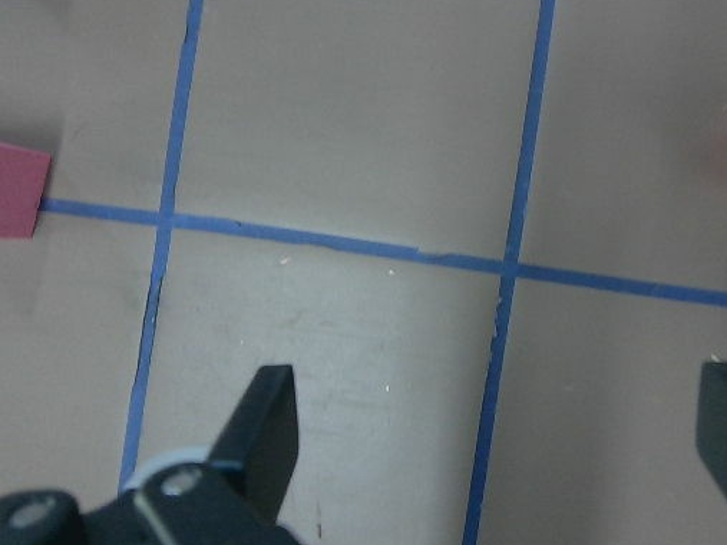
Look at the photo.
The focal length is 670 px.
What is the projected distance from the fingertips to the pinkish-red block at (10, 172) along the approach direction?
Around 27.0 cm to go.
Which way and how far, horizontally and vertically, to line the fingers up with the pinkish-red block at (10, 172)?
Shift 29.7 cm to the left and 1.1 cm up.
